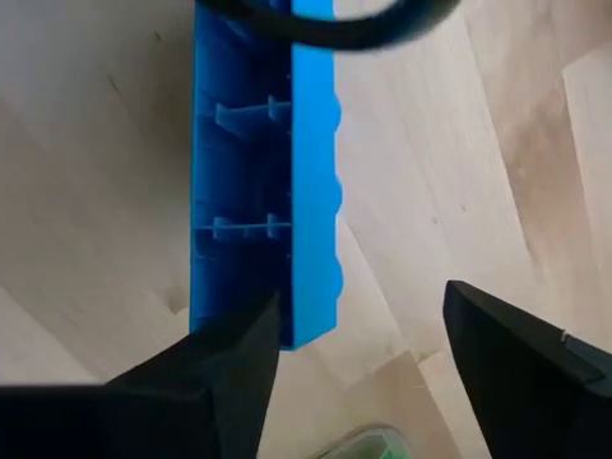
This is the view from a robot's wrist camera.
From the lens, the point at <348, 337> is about 23.7 cm away.
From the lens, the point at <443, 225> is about 22.7 cm away.
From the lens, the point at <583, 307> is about 28.3 cm away.
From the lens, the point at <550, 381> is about 6.5 cm away.
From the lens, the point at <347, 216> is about 21.0 cm away.
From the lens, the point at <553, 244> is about 25.4 cm away.
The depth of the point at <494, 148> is 21.9 cm.
